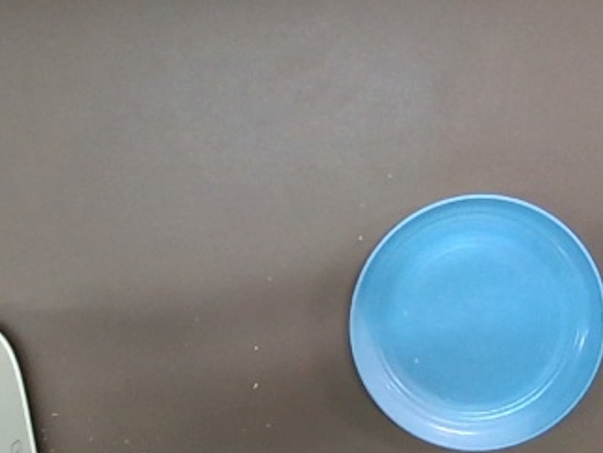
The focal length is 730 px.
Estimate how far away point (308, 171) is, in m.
0.564
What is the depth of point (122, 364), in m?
0.564
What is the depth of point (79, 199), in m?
0.555
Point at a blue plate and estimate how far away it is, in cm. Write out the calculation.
Location: (476, 307)
Endpoints: (478, 195), (478, 450)
Span in the image = 450 - 195 = 255 px
Physical span ≈ 19.8 cm
Distance = focal length * physical span / span in the image = 730 * 19.8 / 255 = 56.7 cm
